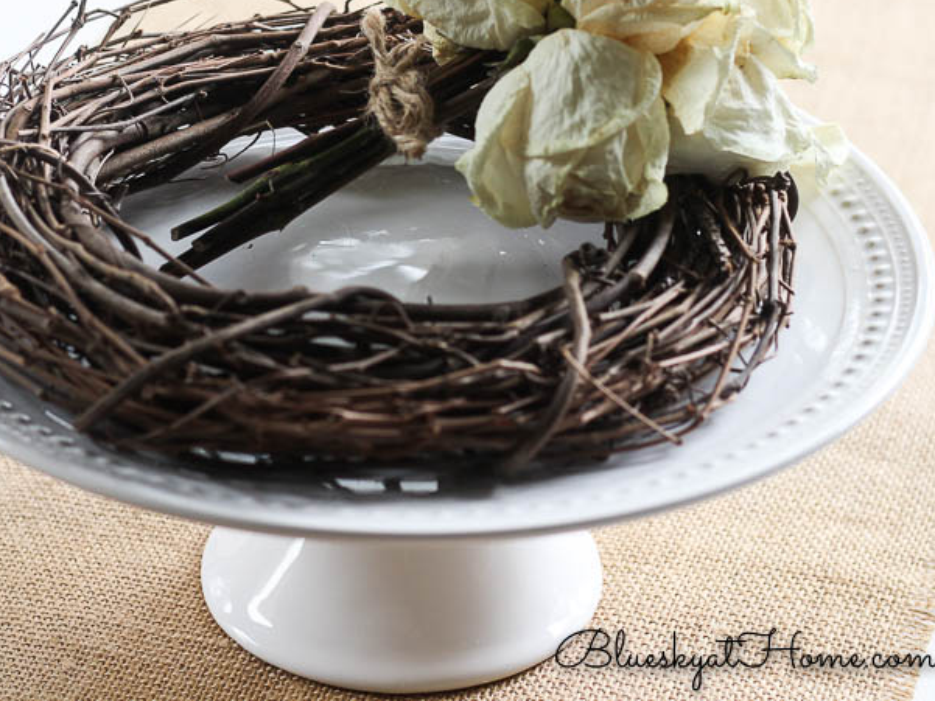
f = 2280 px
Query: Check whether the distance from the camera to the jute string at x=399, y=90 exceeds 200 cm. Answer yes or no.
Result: No
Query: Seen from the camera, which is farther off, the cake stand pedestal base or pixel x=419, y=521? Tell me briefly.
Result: The cake stand pedestal base is the more distant one.
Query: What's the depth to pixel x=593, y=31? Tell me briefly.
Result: It's about 60.8 cm away.
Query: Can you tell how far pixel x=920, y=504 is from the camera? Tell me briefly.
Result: That's 74.3 cm.
